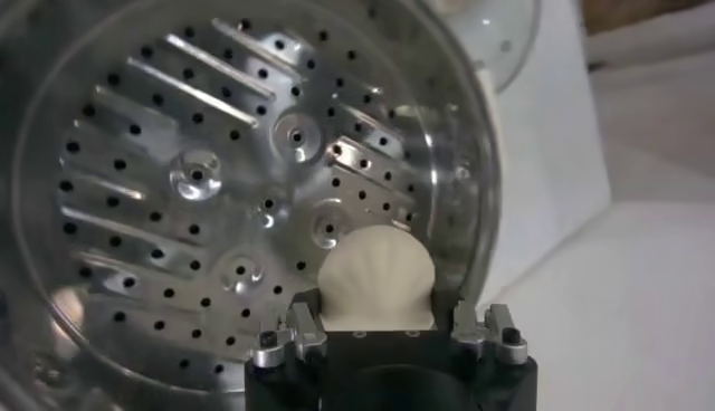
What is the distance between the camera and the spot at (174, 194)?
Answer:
approximately 23.7 cm
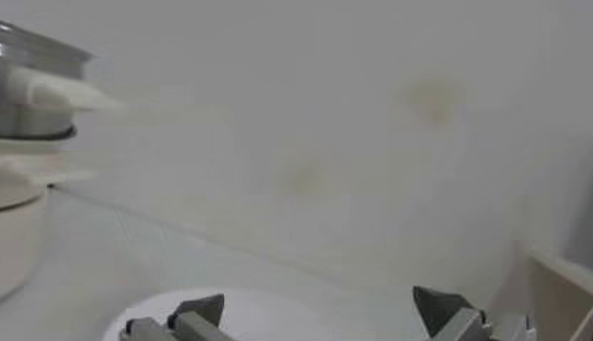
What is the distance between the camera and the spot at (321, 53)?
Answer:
approximately 69.7 cm
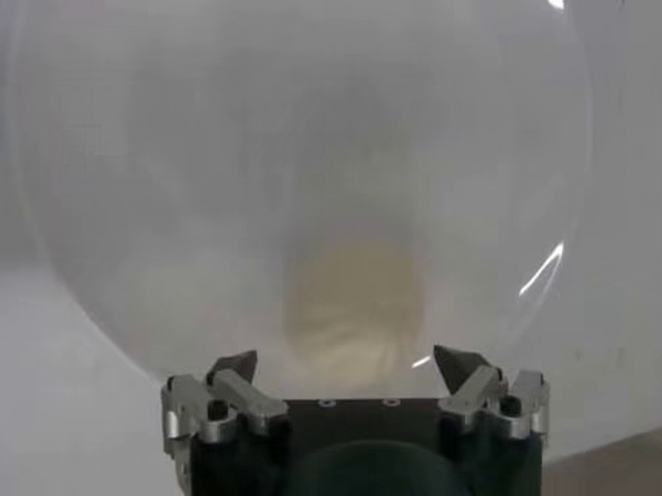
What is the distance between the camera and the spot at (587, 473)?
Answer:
approximately 34.7 cm
